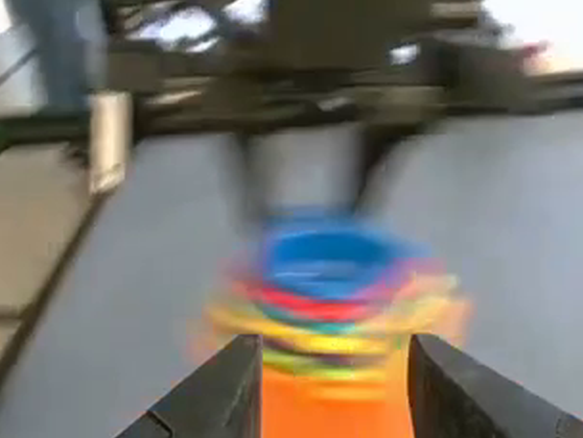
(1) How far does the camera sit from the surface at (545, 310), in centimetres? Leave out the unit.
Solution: 47.1
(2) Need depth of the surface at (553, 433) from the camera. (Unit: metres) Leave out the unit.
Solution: 0.071
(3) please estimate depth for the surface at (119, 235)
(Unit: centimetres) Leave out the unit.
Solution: 62.6
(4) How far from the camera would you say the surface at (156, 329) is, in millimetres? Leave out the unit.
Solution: 497
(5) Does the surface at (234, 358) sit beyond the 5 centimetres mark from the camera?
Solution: Yes.
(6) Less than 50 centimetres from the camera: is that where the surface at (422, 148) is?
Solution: No.
